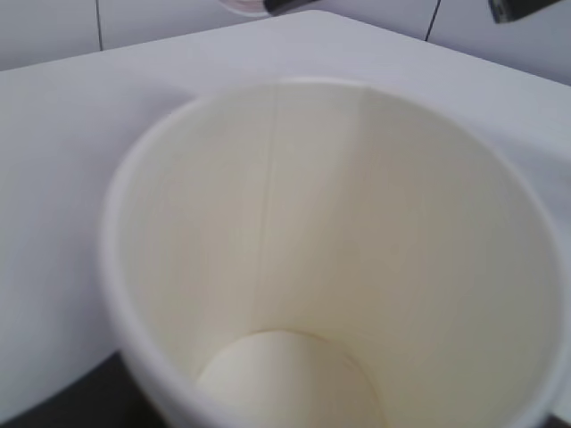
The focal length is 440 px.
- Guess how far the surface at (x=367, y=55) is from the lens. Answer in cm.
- 48.9 centimetres
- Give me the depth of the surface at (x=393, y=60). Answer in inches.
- 19.2 inches
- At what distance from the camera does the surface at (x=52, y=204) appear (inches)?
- 8.5 inches
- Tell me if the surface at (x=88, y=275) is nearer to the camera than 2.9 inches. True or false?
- false
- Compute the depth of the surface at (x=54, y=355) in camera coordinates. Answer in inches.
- 5.9 inches
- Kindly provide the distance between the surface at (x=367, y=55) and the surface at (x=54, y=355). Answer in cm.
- 43.3 centimetres
